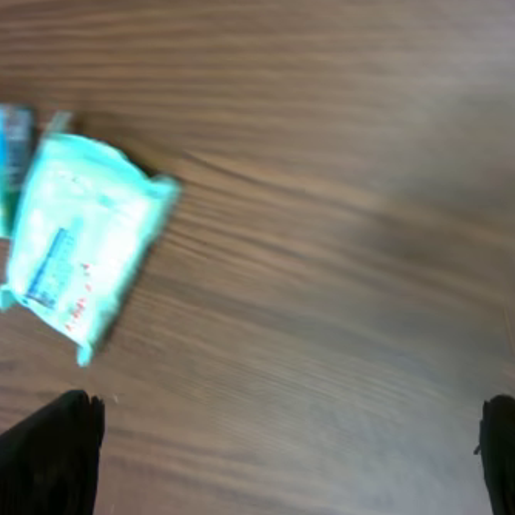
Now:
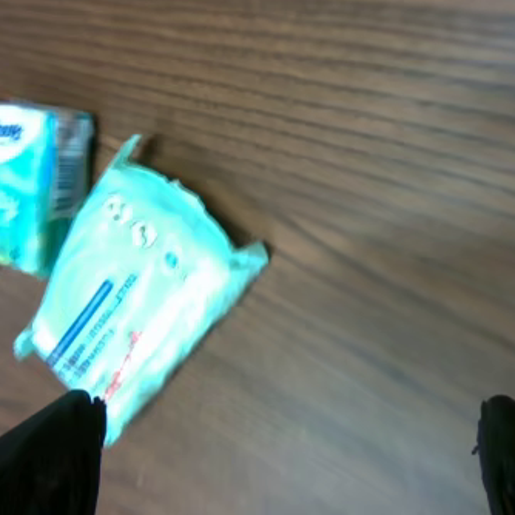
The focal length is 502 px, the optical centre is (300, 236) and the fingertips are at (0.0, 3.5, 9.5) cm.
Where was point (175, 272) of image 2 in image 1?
[109, 210]
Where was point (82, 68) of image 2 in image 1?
[14, 73]
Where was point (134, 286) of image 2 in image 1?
[80, 226]
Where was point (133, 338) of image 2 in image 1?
[87, 269]
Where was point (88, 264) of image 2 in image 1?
[42, 218]
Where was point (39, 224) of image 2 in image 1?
out of view
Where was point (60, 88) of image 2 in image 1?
[0, 92]
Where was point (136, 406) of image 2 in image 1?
[99, 325]
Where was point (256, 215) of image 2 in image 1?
[163, 156]
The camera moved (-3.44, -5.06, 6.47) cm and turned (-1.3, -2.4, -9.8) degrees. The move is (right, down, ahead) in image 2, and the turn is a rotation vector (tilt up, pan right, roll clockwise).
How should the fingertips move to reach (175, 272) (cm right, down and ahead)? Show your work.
Match in image 1: (109, 210)
Lens distortion: small
Without the rotation = (109, 210) rotated by (1.3, 2.4, 9.8) degrees = (140, 169)
Shift in y = 169 - 272 = -103 px
Pixels from centre = 169 - 236 = -67 px
Depth = (focal length * move down - pixels from centre * move ahead) / shift = (502 * (-5.06) - (-67) * 6.47) / (-103) = (-2540.12 - (-433.49)) / (-103) = -2106.63 / (-103) = 20.5 cm
Right of the camera = (x - centre x) * depth / focal length = (175 - 300) * 20.5 / 502 = -5.1 cm
Down from the camera = (y - centre y) * depth / focal length = (272 - 236) * 20.5 / 502 = 1.5 cm
From the fingertips = (right, down, depth) - fingertips = (-5.1, 1.5, 20.5) - (0.0, 3.5, 9.5) = (-5.1, -2.0, 11.0) cm
Between the fingers? no
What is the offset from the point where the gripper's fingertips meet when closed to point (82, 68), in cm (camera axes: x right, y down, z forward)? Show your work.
Match in image 1: (14, 73)
Lens distortion: small
Without the rotation = (14, 73) rotated by (1.3, 2.4, 9.8) degrees = (71, 20)
Shift in y = 20 - 68 = -48 px
Pixels from centre = 20 - 236 = -216 px
Depth = (focal length * move down - pixels from centre * move ahead) / shift = (502 * (-5.06) - (-216) * 6.47) / (-48) = (-2540.12 - (-1397.52)) / (-48) = -1142.6 / (-48) = 23.8 cm
Right of the camera ~ -10.5 cm
Down from the camera ~ -8.1 cm
From the fingertips = (right, down, depth) - fingertips = (-10.5, -8.1, 23.8) - (0.0, 3.5, 9.5) = (-10.5, -11.6, 14.3) cm
Between the fingers? no
